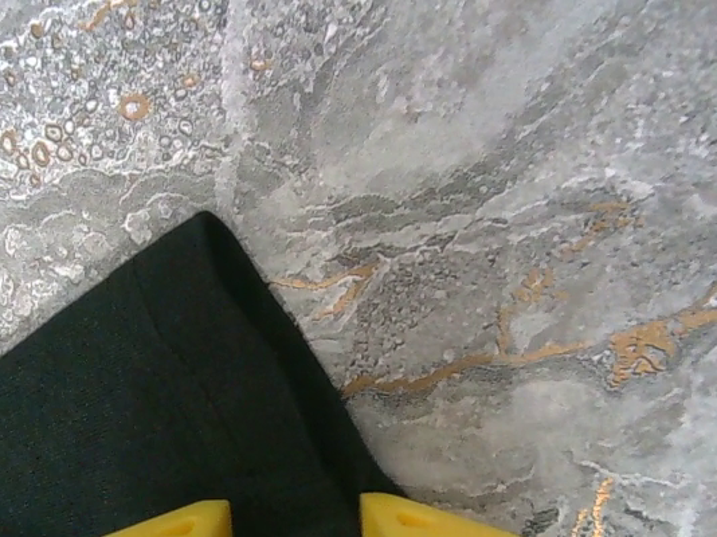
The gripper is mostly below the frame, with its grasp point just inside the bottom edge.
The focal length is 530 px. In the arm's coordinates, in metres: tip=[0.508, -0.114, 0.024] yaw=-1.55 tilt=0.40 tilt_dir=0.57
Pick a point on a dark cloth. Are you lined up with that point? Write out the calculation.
Dark cloth: pixel (172, 389)
Spot straight below the gripper: (295, 521)
Offset right in the picture ≈ -0.022 m
Offset up in the picture ≈ 0.023 m
Picture right, in the arm's axes = (cos(yaw), sin(yaw)) = (cos(-1.55), sin(-1.55)) = (0.021, -1.000)
Picture up, in the arm's axes = (-sin(yaw), cos(yaw)) = (1.000, 0.021)
Move = offset right * picture right + offset up * picture up = -0.022 * (0.021, -1.000) + 0.023 * (1.000, 0.021) = (0.023, 0.022) m
Target = tip + move = (0.508, -0.114) + (0.023, 0.022) = (0.531, -0.092) m
Distance to move = sqrt(0.023^2 + 0.022^2) = 0.032 m
Lined up (within 0.02 m)? 0.032 >= 0.02, so no
